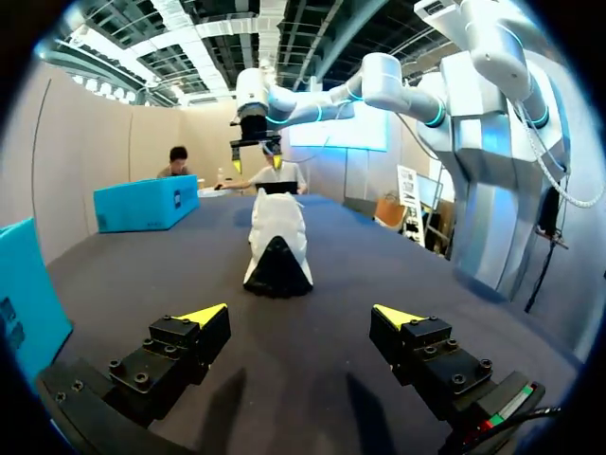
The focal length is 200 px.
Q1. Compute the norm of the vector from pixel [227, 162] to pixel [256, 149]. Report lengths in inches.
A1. Close to 16.0 in.

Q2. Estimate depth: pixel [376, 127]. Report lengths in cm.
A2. 178.1 cm from the camera.

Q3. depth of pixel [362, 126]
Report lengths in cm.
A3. Depth: 181.7 cm.

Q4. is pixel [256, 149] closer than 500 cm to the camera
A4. yes

